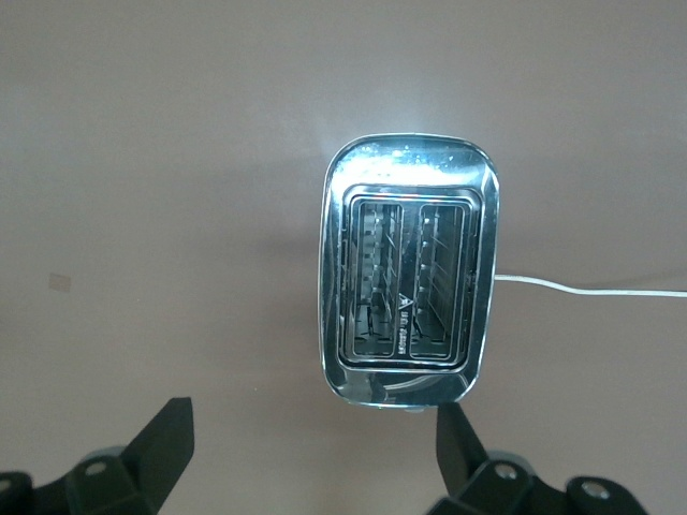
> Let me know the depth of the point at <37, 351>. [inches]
22.8 in.
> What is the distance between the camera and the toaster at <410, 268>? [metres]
0.365 m.
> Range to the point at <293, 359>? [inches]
22.7 in.
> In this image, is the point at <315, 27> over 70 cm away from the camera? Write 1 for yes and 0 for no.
0
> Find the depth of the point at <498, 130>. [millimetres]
517 mm.
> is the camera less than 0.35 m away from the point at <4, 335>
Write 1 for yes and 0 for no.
0
